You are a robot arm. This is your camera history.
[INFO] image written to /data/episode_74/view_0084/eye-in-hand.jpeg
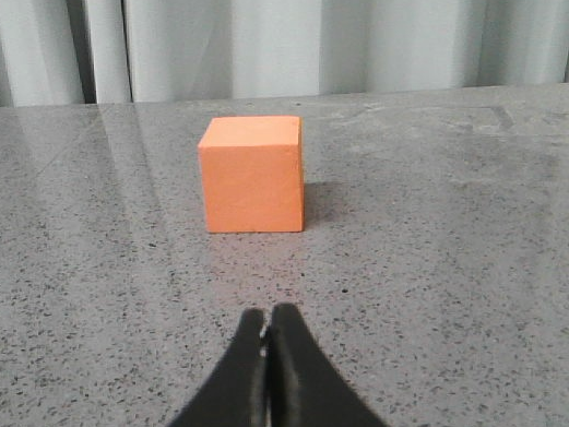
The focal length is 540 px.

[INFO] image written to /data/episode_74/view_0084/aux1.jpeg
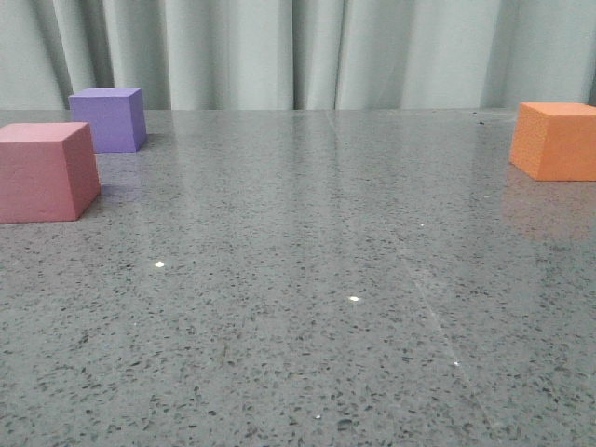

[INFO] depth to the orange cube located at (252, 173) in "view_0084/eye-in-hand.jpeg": 32.4 cm
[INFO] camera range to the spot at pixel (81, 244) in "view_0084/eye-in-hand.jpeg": 33.8 cm
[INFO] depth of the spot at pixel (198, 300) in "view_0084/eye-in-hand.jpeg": 28.0 cm
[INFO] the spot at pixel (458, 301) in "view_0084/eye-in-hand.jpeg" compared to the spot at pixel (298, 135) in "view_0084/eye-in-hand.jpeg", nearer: the spot at pixel (458, 301) in "view_0084/eye-in-hand.jpeg"
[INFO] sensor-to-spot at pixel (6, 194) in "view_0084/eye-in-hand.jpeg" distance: 41.1 cm
